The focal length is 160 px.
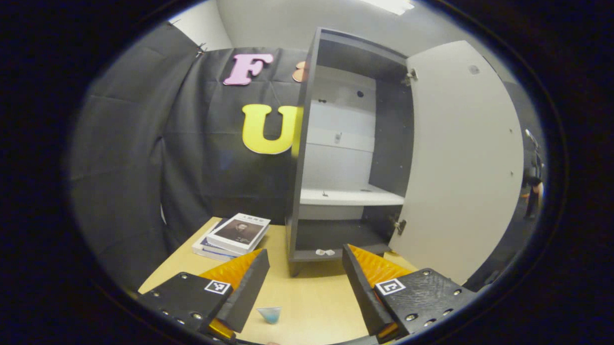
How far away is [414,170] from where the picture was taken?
0.427 meters

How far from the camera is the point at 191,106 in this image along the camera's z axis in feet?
2.320

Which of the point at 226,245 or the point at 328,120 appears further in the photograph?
the point at 328,120

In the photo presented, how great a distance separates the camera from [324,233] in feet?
1.844

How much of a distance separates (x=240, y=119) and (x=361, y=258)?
91.7 centimetres

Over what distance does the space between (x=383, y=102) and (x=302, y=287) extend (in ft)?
3.036

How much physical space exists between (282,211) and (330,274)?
51.5 centimetres

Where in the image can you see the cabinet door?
(461, 160)

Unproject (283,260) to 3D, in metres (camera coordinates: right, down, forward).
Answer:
(-0.097, 0.406, 0.551)

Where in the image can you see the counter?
[311, 309]

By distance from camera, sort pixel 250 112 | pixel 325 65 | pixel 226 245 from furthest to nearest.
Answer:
pixel 250 112, pixel 325 65, pixel 226 245

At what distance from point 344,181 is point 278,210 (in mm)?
443

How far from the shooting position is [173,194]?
73.5 centimetres

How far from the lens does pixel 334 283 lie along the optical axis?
43.1 centimetres

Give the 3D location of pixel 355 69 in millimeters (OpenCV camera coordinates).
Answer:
(241, -583, 610)

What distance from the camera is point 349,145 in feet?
2.268

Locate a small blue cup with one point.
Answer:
(270, 314)

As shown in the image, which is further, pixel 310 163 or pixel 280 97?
pixel 280 97

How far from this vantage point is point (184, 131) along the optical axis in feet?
2.351

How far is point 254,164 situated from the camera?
33.19 inches
